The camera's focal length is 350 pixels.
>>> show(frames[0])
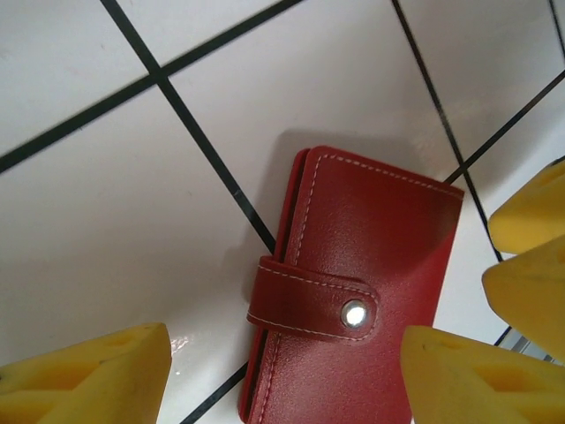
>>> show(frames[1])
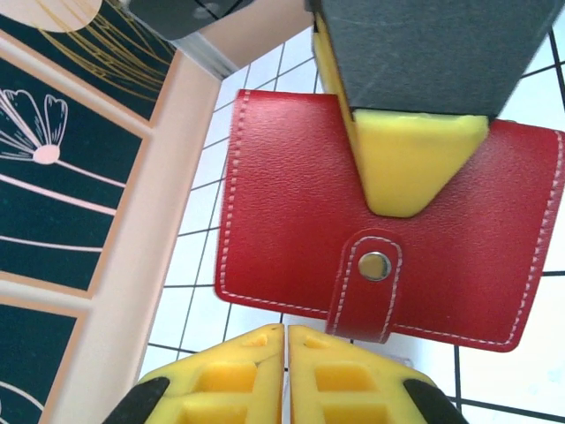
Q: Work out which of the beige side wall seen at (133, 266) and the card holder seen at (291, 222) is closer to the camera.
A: card holder
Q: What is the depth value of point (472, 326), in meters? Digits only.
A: 0.114
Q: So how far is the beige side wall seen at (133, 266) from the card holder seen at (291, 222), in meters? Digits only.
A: 0.603
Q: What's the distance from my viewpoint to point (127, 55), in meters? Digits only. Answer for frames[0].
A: 0.103
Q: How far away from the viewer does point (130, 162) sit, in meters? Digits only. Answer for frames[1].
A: 0.674
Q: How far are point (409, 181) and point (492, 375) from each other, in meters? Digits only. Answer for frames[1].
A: 0.249
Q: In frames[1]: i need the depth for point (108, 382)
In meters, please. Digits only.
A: 0.580
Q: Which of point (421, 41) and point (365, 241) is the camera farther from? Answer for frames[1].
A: point (365, 241)
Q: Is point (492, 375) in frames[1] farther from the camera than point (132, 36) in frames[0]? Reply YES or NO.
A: YES
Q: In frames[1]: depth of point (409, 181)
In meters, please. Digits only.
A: 0.099
